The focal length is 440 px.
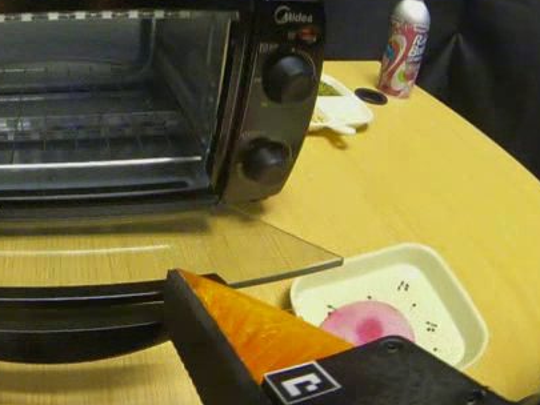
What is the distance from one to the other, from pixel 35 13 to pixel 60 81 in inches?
8.18

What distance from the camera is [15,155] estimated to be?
0.886 feet

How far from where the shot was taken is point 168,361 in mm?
232

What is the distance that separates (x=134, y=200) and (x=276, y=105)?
0.121 metres

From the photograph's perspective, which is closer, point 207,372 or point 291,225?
point 207,372

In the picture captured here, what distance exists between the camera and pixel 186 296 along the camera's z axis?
14.3cm

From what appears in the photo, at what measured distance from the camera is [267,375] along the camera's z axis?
0.098 metres

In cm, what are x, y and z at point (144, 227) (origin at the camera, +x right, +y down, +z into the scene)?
(-9.1, 2.1, 30.6)

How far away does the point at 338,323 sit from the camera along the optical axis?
28.0 centimetres

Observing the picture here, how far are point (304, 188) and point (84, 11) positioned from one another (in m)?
0.263

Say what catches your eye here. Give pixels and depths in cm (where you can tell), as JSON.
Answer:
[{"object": "wire rack", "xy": [40, 131]}, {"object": "pink food", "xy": [367, 320], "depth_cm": 28.8}, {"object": "can", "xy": [407, 37], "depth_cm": 55.0}]

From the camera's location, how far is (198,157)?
302 millimetres

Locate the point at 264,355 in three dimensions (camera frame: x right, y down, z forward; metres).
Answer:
(0.003, 0.047, 0.113)

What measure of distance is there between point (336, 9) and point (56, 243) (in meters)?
0.725

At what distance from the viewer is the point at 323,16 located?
24.6cm

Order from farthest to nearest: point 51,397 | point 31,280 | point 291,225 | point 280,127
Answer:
point 291,225 > point 280,127 > point 31,280 > point 51,397

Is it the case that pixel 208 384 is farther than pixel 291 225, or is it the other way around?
pixel 291 225

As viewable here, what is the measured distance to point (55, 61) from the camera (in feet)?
1.193
